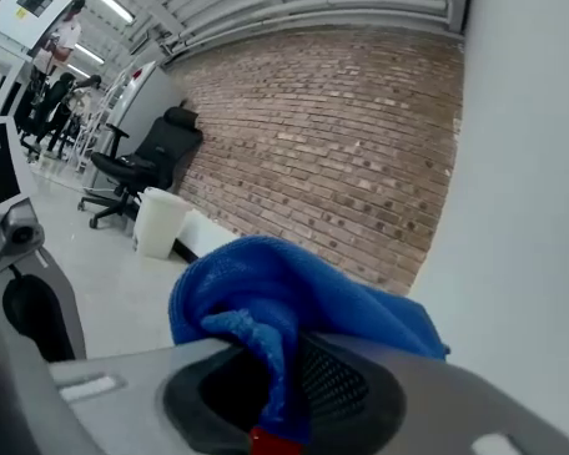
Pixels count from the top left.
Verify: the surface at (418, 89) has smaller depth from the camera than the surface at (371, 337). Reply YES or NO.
NO
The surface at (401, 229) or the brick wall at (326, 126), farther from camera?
The brick wall at (326, 126)
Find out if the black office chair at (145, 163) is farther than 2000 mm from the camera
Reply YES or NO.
NO
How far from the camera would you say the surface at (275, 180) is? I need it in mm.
1151 mm
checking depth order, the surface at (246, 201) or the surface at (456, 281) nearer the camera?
The surface at (456, 281)
